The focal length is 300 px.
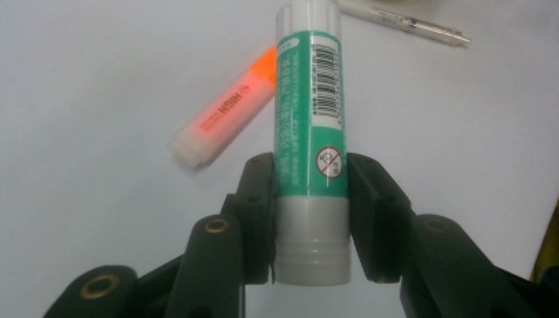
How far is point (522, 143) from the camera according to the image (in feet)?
0.780

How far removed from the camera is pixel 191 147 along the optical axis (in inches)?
7.42

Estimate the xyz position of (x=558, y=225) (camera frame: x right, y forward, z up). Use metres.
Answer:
(0.202, 0.212, -0.048)

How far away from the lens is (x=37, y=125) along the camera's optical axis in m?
0.196

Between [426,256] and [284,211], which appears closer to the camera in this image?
[426,256]

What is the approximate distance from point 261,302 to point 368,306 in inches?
2.52

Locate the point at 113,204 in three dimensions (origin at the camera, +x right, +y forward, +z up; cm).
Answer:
(-10.2, 18.2, -2.8)

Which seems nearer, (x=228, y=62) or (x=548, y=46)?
(x=228, y=62)

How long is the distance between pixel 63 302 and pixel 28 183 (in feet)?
0.572

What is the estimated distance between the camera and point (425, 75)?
0.255 m

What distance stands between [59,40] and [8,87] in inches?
1.93

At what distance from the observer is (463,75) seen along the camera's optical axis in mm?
260

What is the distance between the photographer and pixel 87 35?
0.753ft

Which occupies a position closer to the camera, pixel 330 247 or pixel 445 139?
pixel 330 247

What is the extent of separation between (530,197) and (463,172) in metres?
0.053

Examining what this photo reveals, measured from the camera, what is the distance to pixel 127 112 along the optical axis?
0.682 feet

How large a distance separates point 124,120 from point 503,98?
0.306 m

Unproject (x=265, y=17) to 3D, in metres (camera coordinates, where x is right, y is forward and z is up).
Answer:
(-0.012, 0.259, 0.123)

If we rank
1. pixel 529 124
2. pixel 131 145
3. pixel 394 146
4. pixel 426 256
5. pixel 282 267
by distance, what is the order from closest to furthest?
pixel 426 256 < pixel 282 267 < pixel 131 145 < pixel 394 146 < pixel 529 124

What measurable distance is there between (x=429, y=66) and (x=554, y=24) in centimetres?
16.7

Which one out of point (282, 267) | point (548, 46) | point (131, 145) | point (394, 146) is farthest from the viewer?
point (548, 46)

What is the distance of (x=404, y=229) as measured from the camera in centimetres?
7.3

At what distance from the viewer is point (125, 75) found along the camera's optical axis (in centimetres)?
22.0
